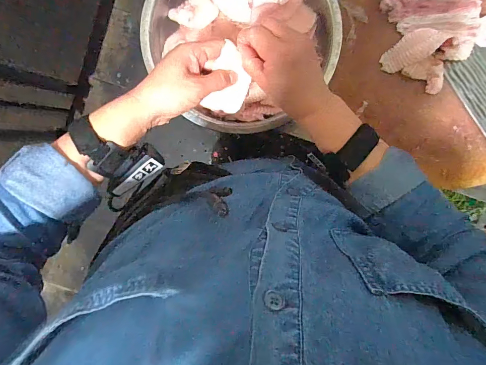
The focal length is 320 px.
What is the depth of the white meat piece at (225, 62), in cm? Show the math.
Opposite edges: (229, 40), (219, 112)
Physical size ≈ 9.1 cm
Size in pixels = √((229 − 219)² + (112 − 40)²) = 73 px
Distance from the camera = focal length × physical size ÷ size in pixels = 320 × 9.1 ÷ 73 = 39.9 cm
